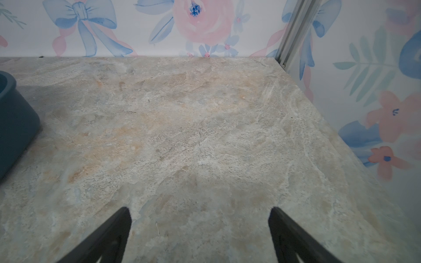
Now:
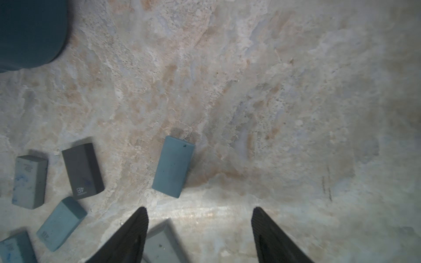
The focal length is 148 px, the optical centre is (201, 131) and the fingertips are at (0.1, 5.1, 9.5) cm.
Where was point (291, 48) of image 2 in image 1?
[168, 223]
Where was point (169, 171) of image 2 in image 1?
out of view
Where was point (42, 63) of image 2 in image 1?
out of view
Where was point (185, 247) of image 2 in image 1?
out of view
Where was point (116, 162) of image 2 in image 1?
out of view
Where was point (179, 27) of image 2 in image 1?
[88, 198]
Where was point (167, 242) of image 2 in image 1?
out of view
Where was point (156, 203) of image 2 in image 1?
out of view
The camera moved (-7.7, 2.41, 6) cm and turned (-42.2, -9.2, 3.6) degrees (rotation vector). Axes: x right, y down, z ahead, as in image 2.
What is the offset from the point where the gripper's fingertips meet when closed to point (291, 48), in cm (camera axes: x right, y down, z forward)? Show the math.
In image 1: (168, 223)
Lens distortion: small
Without the rotation = (168, 223) rotated by (42.2, 9.2, -3.6) degrees = (198, 104)
Shift in x = 198 - 291 = -93 px
Pixels from centre = 198 - 201 = -3 px
Depth = (focal length × move right - pixels from centre × move ahead) / shift = (148 × (-7.7) - (-3) × 6) / (-93) = (-1139.6 - (-18)) / (-93) = -1121.6 / (-93) = 12.1 cm
Right of the camera ≈ 7.4 cm
Down from the camera ≈ -6.4 cm
From the fingertips = (right, down, depth) - fingertips = (7.4, -6.4, 12.1) - (0.1, 5.1, 9.5) = (7.3, -11.5, 2.6) cm
Would the fingertips close on that exact spot? no
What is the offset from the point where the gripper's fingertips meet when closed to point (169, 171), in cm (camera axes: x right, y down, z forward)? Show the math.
In image 1: out of view, so can't triangulate
Depth ≈ 12.3 cm
Right of the camera ≈ -2.6 cm
Down from the camera ≈ 3.1 cm
From the fingertips = (right, down, depth) - fingertips = (-2.6, 3.1, 12.3) - (0.1, 5.1, 9.5) = (-2.7, -2.0, 2.8) cm
Would the fingertips close on that exact spot? no
